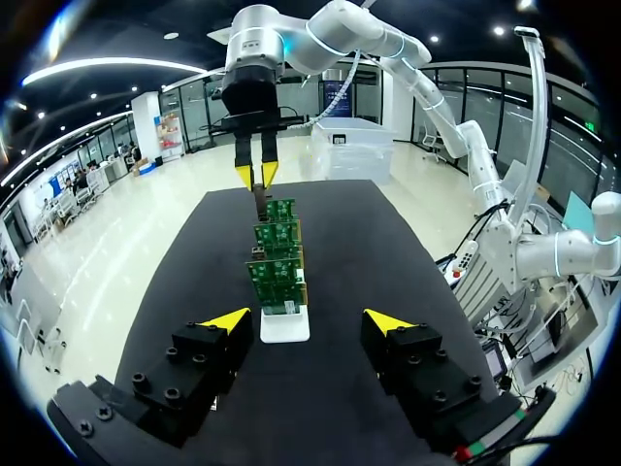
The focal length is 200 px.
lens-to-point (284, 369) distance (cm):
25.6
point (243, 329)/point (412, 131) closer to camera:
point (243, 329)
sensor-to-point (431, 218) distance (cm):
200.5
